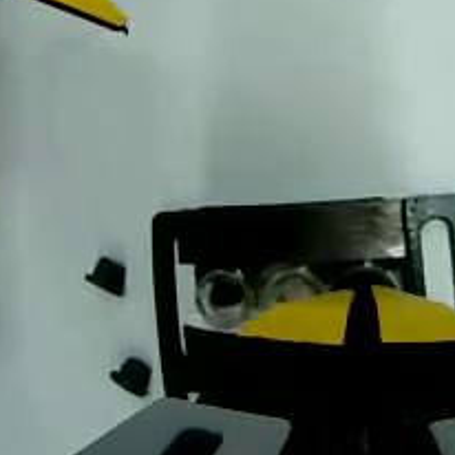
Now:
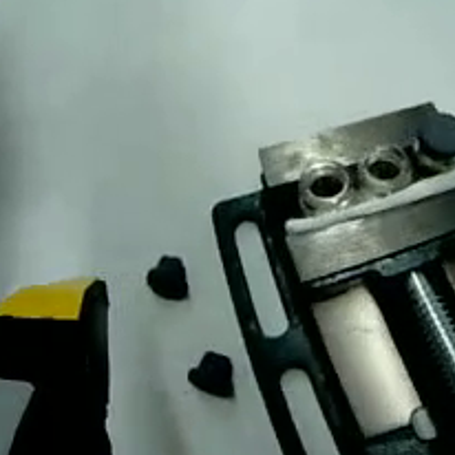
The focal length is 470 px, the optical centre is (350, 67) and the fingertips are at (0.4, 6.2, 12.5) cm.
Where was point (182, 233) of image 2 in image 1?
[129, 228]
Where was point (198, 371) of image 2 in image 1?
[119, 374]
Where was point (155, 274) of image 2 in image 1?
[93, 278]
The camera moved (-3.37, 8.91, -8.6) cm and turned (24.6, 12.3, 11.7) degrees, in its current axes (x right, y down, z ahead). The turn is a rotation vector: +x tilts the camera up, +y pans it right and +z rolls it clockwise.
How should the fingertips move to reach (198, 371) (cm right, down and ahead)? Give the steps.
In image 1: (119, 374)
Lens distortion: too large to triangulate
Estimated depth ≈ 14.6 cm
Right of the camera ≈ -5.9 cm
Down from the camera ≈ 11.7 cm
Offset = (right, down, depth) − fingertips = (-5.9, 11.7, 14.6) − (0.4, 6.2, 12.5) = (-6.3, 5.5, 2.1) cm
Between the fingers? no
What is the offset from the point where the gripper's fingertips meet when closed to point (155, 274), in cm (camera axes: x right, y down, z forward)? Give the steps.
In image 1: (93, 278)
Lens distortion: too large to triangulate
Estimated depth ≈ 17.3 cm
Right of the camera ≈ -8.3 cm
Down from the camera ≈ 8.8 cm
Offset = (right, down, depth) − fingertips = (-8.3, 8.8, 17.3) − (0.4, 6.2, 12.5) = (-8.7, 2.6, 4.8) cm
Between the fingers? no
